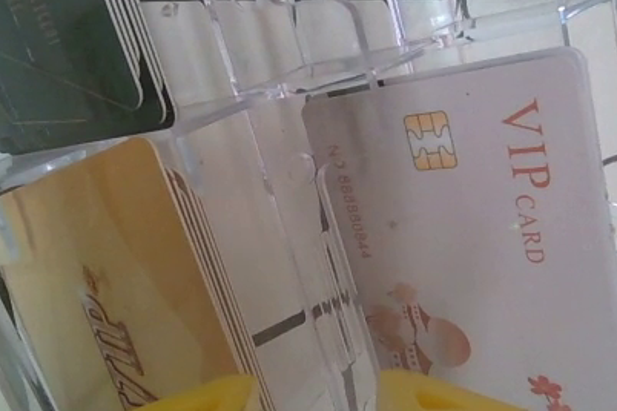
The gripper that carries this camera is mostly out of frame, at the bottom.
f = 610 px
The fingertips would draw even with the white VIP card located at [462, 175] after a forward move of 35 millimetres.
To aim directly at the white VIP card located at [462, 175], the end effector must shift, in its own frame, up.
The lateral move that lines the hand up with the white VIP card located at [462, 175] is 27 millimetres to the right.
